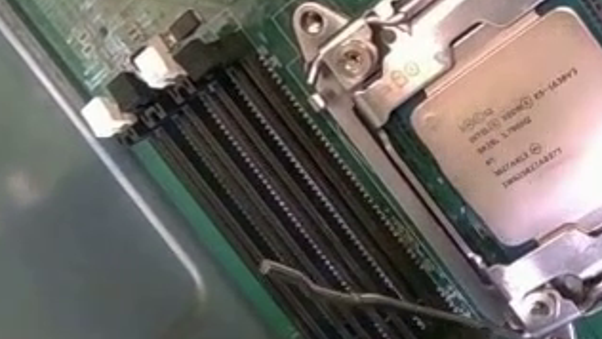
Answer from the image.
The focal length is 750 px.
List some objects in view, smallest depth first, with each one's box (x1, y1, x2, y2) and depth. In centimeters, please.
1. white plastic part: [133, 38, 185, 90], 16.2 cm
2. silver screw: [337, 42, 373, 78], 16.3 cm
3. silver screw: [299, 10, 326, 36], 17.0 cm
4. white plastic part: [82, 95, 135, 139], 17.0 cm

